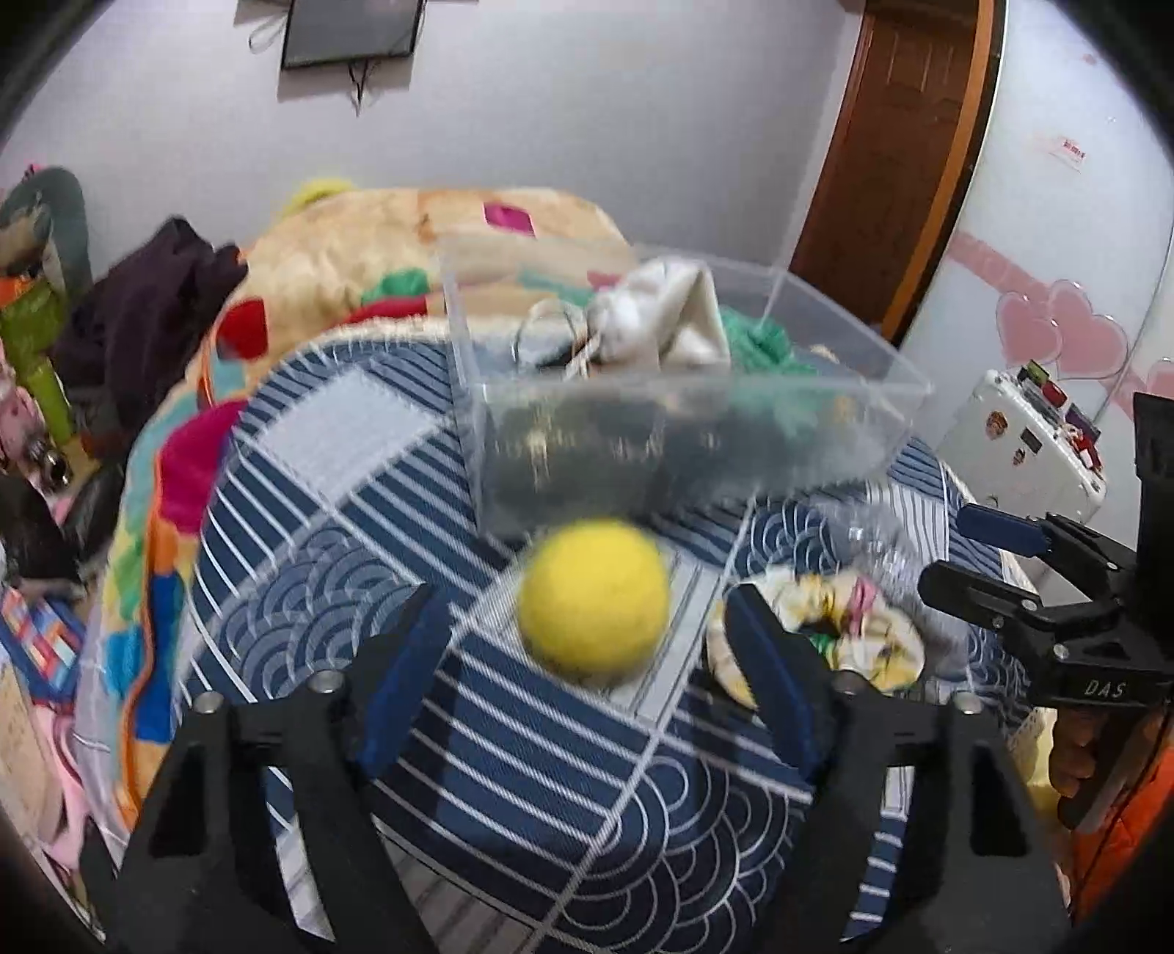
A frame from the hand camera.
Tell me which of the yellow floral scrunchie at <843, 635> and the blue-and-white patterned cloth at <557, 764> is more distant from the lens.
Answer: the yellow floral scrunchie
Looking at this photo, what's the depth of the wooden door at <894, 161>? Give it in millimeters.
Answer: 1262 millimeters
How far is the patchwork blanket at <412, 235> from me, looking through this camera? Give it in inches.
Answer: 22.5 inches
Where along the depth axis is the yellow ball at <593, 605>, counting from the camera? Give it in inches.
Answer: 4.9 inches
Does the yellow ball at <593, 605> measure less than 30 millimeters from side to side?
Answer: nope
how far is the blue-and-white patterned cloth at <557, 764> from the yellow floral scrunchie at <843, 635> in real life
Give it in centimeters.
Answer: 11.2 centimeters
